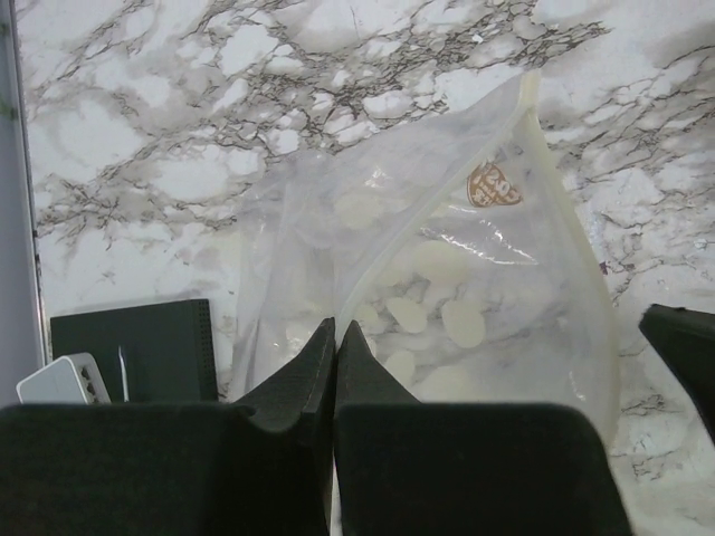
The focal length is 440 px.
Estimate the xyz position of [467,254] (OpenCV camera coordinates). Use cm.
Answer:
(8.3, -1.5, 34.3)

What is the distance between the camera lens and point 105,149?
429 mm

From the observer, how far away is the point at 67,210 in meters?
0.44

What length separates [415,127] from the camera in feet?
1.13

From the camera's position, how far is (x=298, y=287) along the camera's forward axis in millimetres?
372

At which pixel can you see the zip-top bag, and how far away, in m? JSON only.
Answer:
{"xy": [469, 279], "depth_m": 0.340}

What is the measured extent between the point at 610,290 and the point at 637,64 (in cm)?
16.0

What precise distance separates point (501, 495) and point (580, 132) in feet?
1.12

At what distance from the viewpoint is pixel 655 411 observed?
29.4 centimetres

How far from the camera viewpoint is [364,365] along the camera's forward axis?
0.10m

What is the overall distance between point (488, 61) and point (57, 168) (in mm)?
428

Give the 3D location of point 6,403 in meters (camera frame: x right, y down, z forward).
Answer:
(-0.368, 0.135, 0.449)

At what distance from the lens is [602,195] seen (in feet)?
1.01

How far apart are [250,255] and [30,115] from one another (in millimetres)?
306

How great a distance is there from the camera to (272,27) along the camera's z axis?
1.257 feet

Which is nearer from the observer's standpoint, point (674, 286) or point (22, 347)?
point (674, 286)

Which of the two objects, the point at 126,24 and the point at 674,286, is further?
the point at 126,24

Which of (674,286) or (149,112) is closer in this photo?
(674,286)
